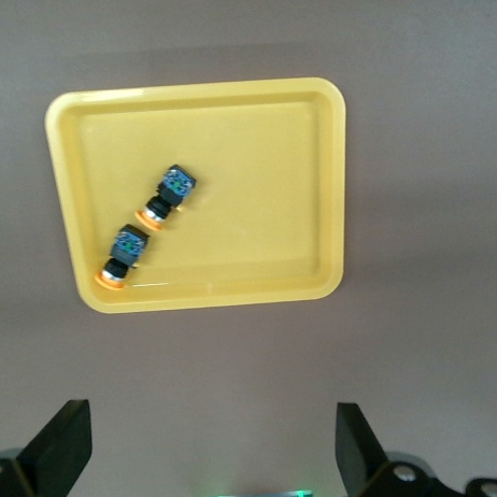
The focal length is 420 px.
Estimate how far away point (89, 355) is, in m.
0.582
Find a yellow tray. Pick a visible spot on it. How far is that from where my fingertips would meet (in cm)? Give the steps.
Where the fingertips would meet: pixel (218, 411), depth ≈ 16.4 cm
Yellow tray: pixel (254, 183), depth ≈ 51.6 cm
Forward = object depth − fingertip depth = 51.6 − 16.4 = 35.2 cm
Right of the fingertips ≈ 2.1 cm
Down from the fingertips ≈ -15.4 cm
Total distance = √(forward² + right² + down²) = √(35.2² + 2.1² + (-15.4)²) = 38.5 cm
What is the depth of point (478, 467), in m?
0.672
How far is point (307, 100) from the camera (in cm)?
48.6
